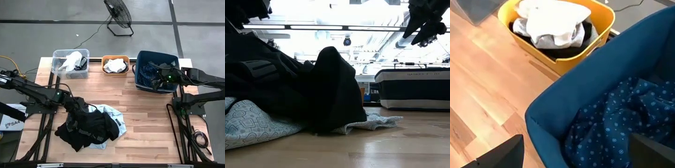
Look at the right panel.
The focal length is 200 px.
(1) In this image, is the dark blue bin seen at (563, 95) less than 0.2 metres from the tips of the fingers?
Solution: yes
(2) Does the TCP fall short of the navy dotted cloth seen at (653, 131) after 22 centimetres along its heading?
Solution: no
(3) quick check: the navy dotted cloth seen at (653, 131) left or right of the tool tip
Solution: right
